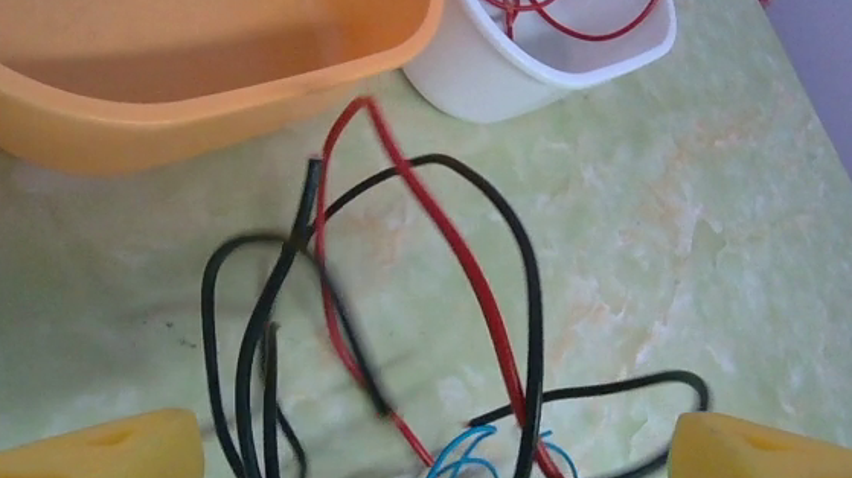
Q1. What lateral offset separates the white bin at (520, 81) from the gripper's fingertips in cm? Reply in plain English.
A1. Just about 3 cm right.

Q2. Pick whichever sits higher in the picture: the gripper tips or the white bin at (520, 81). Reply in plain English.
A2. The white bin at (520, 81) is higher in the picture.

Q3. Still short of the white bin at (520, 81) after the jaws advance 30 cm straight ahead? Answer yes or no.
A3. No.

